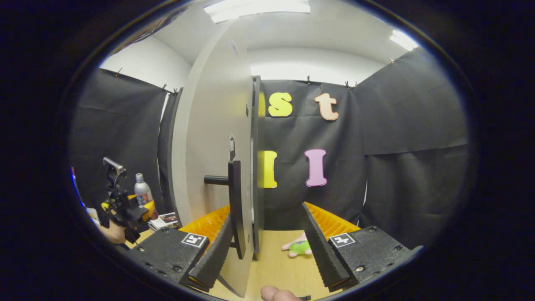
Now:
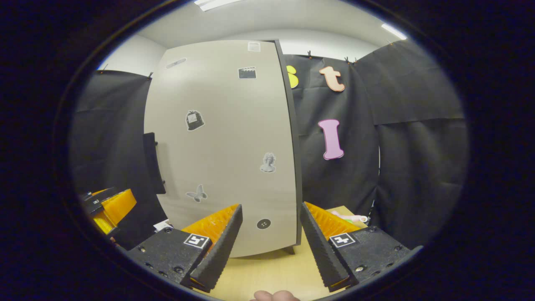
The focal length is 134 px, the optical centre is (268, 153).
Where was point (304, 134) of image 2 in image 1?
[289, 161]
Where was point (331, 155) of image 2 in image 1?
[314, 182]
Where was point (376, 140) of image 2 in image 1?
[365, 170]
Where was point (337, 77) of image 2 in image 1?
[333, 104]
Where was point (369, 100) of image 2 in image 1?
[363, 128]
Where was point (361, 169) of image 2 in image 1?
[344, 197]
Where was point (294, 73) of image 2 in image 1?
[289, 101]
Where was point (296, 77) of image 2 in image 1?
[291, 104]
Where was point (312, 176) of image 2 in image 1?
[293, 199]
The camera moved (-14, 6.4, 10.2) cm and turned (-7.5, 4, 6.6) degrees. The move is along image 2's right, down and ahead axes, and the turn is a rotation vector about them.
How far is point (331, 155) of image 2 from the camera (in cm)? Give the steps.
In image 1: (314, 182)
Lens distortion: too large to triangulate
Depth ≈ 80.9 cm
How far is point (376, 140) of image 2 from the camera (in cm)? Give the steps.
In image 1: (365, 170)
Lens distortion: too large to triangulate
Depth ≈ 76.7 cm
